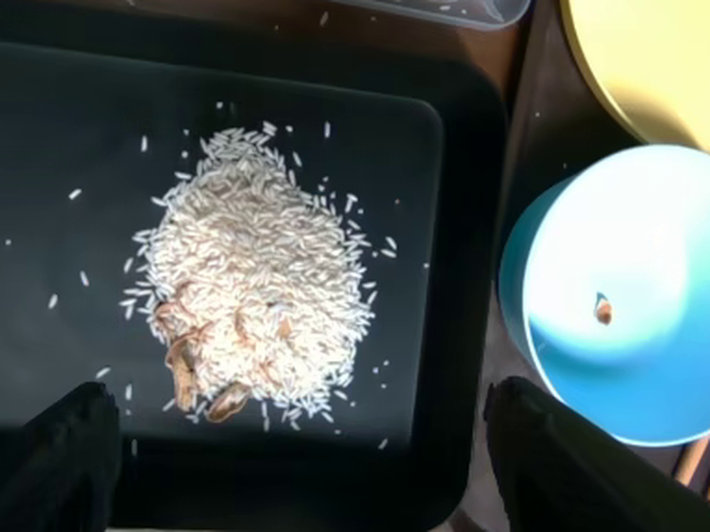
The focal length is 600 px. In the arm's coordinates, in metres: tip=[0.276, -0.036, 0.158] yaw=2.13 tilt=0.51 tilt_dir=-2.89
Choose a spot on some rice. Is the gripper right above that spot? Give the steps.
Rice: pixel (253, 254)
Where the gripper would land: (232, 289)
Offset right in the image ~ 0.008 m
Offset up in the image ~ 0.014 m
Image right, in the arm's axes = (cos(yaw), sin(yaw)) = (cos(2.13), sin(2.13)) = (-0.531, 0.848)
Image up, in the arm's axes = (-sin(yaw), cos(yaw)) = (-0.848, -0.531)
Move = offset right * image right + offset up * image up = 0.008 * (-0.531, 0.848) + 0.014 * (-0.848, -0.531) = (-0.016, -0.001) m
Goal = tip + move = (0.276, -0.036) + (-0.016, -0.001) = (0.260, -0.037) m
Distance to move = sqrt((-0.016)**2 + (-0.001)**2) = 0.016 m
Lined up (within 0.02 m)? 0.016 < 0.02, so yes
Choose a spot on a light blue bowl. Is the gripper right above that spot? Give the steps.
Light blue bowl: pixel (653, 234)
Where the gripper would land: (232, 289)
Offset right in the image ~ 0.194 m
Offset up in the image ~ 0.022 m
Image right, in the arm's axes = (cos(yaw), sin(yaw)) = (cos(2.13), sin(2.13)) = (-0.531, 0.848)
Image up, in the arm's axes = (-sin(yaw), cos(yaw)) = (-0.848, -0.531)
Move = offset right * image right + offset up * image up = 0.194 * (-0.531, 0.848) + 0.022 * (-0.848, -0.531) = (-0.122, 0.153) m
Goal = tip + move = (0.276, -0.036) + (-0.122, 0.153) = (0.154, 0.117) m
Distance to move = sqrt((-0.122)**2 + 0.153**2) = 0.196 m
Lined up (within 0.02 m)? 0.196 >= 0.02, so no
